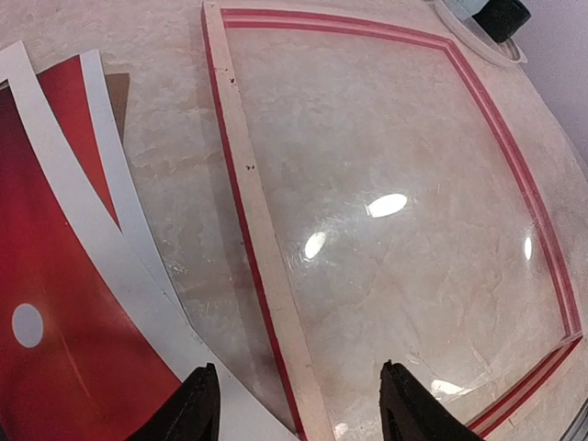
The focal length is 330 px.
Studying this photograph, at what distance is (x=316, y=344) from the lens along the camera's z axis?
0.623 ft

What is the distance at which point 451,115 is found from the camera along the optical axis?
31.6 cm

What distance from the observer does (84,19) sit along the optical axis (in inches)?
9.08

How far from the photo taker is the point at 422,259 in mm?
236

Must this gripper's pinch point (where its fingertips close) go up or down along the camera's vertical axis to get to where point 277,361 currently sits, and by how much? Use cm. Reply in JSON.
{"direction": "down", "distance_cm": 3.2}

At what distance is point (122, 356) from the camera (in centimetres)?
15.3

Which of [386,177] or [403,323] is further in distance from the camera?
[386,177]

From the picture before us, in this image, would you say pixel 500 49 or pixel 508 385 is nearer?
pixel 508 385

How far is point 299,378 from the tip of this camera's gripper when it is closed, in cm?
8.9

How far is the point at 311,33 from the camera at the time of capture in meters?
0.297

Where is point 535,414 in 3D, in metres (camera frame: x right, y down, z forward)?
(0.236, 0.190, 0.216)

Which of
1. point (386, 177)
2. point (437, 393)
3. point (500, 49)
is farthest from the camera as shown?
point (500, 49)

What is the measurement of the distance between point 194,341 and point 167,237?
0.064 metres

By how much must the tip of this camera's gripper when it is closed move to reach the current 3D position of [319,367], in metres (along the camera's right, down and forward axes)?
(0.014, 0.039, 0.091)

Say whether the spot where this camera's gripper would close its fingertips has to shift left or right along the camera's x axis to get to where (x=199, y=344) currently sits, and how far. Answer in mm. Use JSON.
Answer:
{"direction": "left", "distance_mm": 54}

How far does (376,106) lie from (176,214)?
0.200 metres

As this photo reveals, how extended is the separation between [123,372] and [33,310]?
68 millimetres

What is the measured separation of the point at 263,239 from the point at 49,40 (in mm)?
281

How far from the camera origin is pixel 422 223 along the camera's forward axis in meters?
0.248

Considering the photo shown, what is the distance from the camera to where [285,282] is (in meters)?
0.196

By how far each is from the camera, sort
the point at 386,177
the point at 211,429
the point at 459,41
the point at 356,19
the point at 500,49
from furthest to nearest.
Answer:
1. the point at 500,49
2. the point at 459,41
3. the point at 356,19
4. the point at 386,177
5. the point at 211,429

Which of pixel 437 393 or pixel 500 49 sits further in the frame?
pixel 500 49

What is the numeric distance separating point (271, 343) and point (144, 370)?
76 mm

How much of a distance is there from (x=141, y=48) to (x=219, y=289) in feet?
0.711

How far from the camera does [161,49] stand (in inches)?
9.45

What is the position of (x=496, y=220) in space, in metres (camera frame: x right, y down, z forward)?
(0.200, -0.001, 0.279)

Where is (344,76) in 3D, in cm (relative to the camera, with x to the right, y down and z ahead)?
(4.7, -13.6, 28.5)
